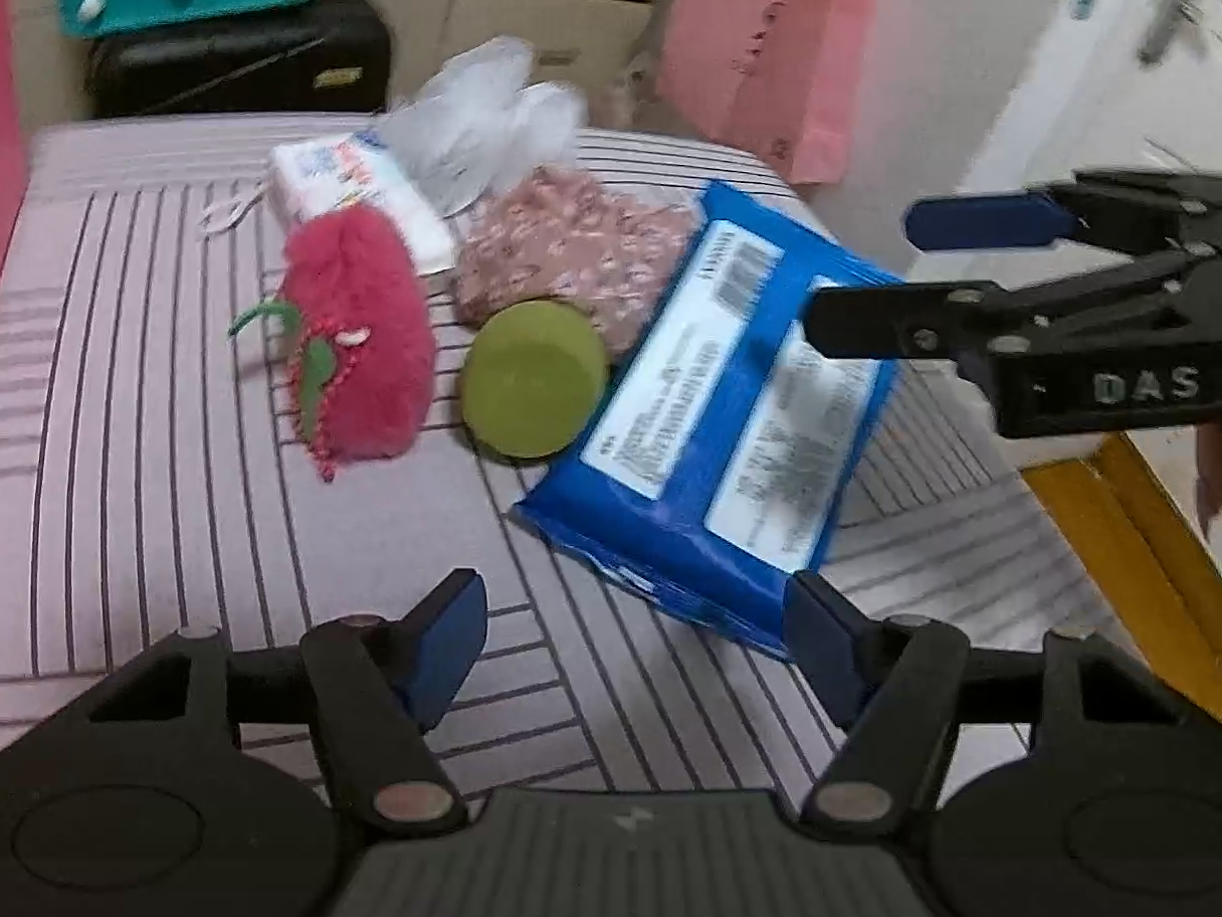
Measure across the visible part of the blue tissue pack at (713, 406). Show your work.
Real span ~ 7.2 cm
Opposite edges: (629, 358), (846, 483)
Span in pixels = sqrt((846 - 629)**2 + (483 - 358)**2) = 250 px
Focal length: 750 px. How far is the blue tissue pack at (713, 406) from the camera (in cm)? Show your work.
Depth = focal length * real span / span in pixels = 750 * 7.2 / 250 = 21.6 cm
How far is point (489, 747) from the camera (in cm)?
15.4
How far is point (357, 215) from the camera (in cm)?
17.8
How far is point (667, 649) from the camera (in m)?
0.186
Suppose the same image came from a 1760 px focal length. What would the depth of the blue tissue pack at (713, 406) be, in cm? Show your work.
Depth = focal length * real span / span in pixels = 1760 * 7.2 / 250 = 50.7 cm
